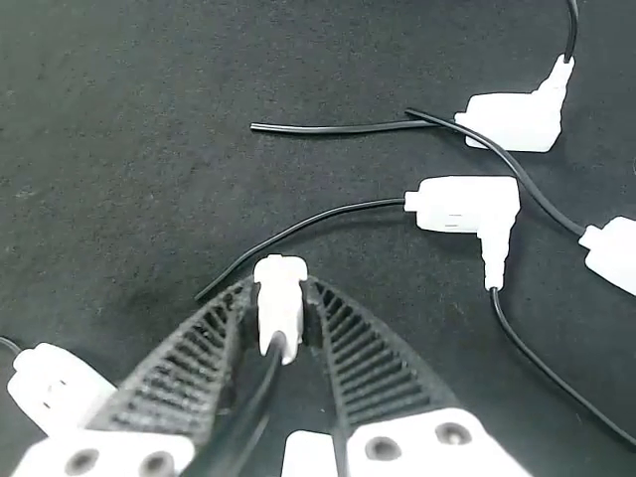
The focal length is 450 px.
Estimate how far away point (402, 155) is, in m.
0.276
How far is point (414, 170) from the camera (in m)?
0.271
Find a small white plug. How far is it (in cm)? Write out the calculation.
Position in the image: (278, 303)
Endpoints: (257, 310), (302, 310)
Size in pixels = 302 - 257 = 45 px
Real size ≈ 1.2 cm
Depth = focal length · real size / size in pixels = 450 · 1.2 / 45 = 12.0 cm
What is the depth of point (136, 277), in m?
0.257
